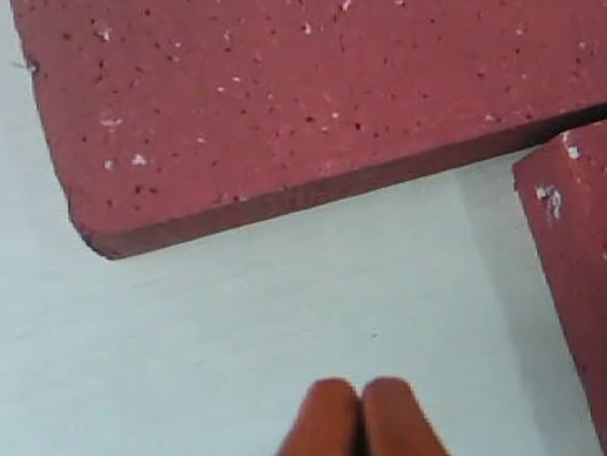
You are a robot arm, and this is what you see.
| sensor-to-spot at (133,450) distance | 24.1 cm. |
| the spot at (301,300) depth (from camera) | 24.9 cm. |
| depth reading for the spot at (557,390) | 25.0 cm. |
| range the spot at (301,300) to the spot at (293,205) | 3.1 cm. |
| range the spot at (316,208) to the spot at (133,450) | 8.9 cm. |
| measured distance the spot at (557,390) to the spot at (393,272) | 6.3 cm. |
| the spot at (393,272) z distance from camera | 25.2 cm. |
| the spot at (293,205) depth from viewpoint | 23.7 cm. |
